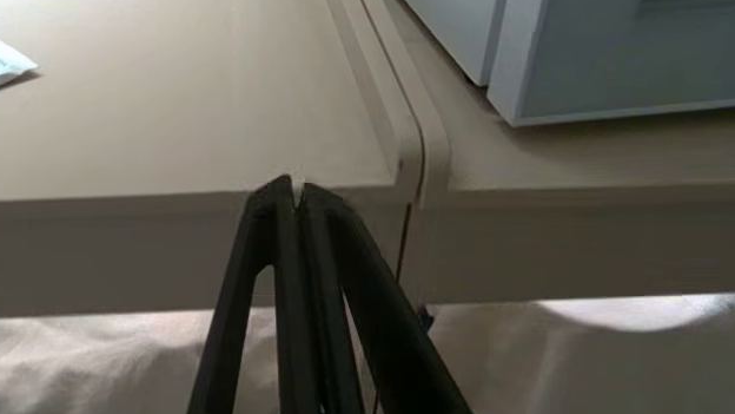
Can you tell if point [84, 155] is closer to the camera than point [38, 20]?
Yes
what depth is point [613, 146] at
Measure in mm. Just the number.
519
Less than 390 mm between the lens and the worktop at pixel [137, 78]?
No
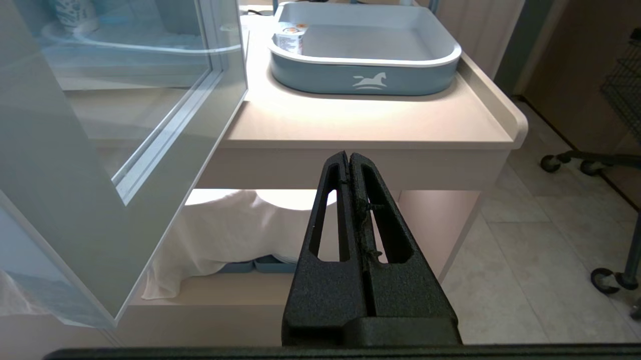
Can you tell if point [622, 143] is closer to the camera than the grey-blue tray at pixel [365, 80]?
No
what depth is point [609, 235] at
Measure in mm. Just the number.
1492
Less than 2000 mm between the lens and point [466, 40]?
Yes
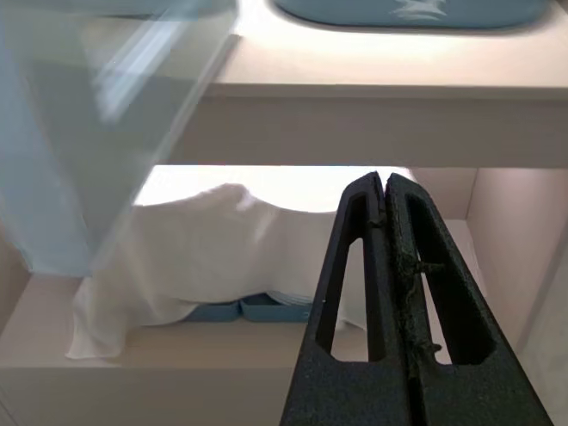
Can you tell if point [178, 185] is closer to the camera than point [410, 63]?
No
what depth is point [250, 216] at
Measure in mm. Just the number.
789
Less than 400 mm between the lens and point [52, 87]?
Yes
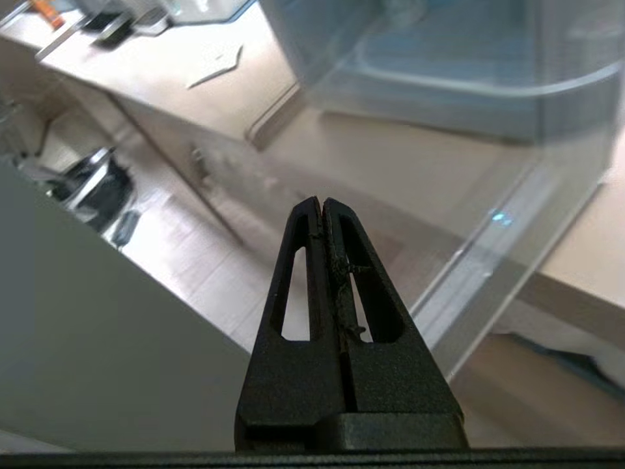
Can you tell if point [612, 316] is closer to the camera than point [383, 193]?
Yes
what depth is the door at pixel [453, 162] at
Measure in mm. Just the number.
482
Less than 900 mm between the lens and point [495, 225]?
Yes
